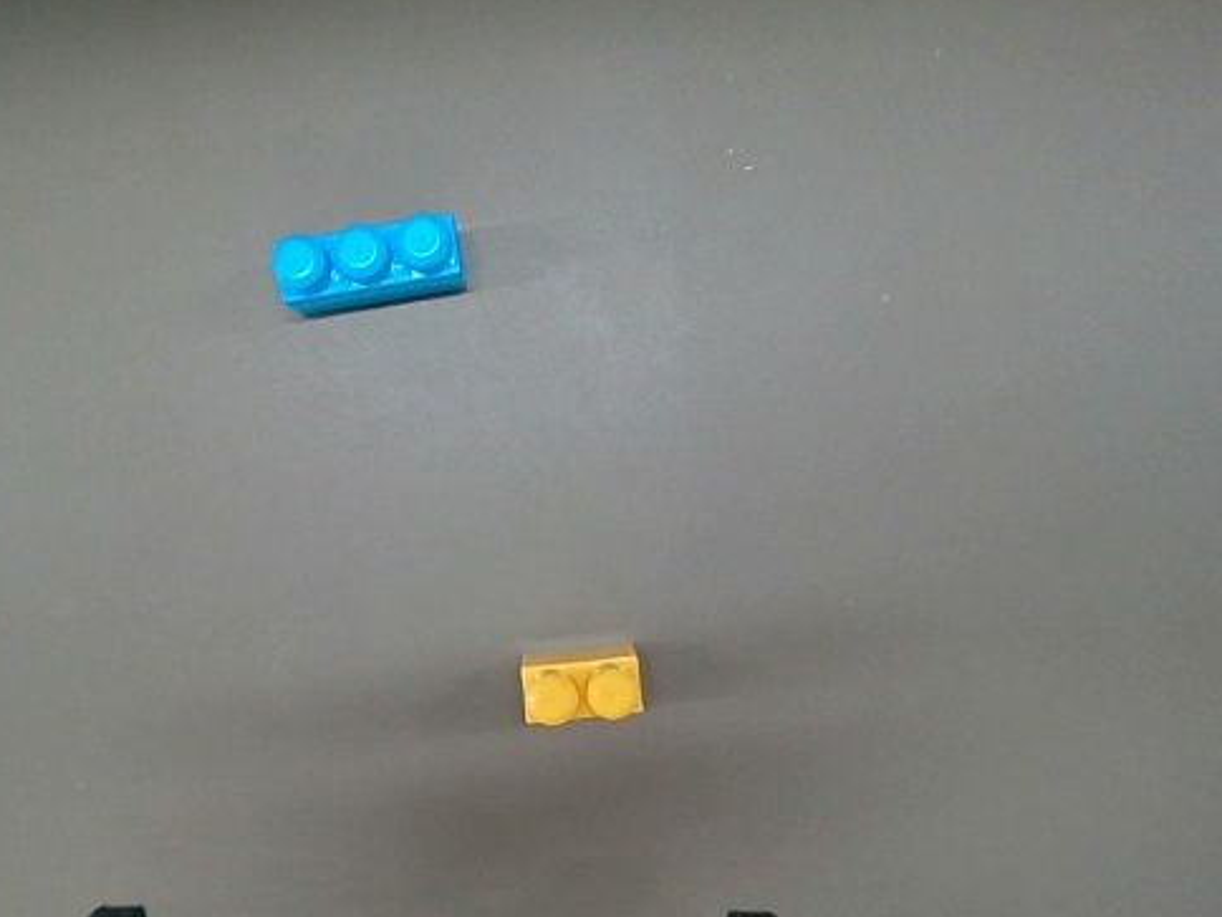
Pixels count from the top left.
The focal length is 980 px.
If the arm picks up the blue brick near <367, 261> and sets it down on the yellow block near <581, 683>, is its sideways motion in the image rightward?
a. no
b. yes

b.

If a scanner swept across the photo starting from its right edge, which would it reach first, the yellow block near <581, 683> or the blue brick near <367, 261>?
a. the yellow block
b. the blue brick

a.

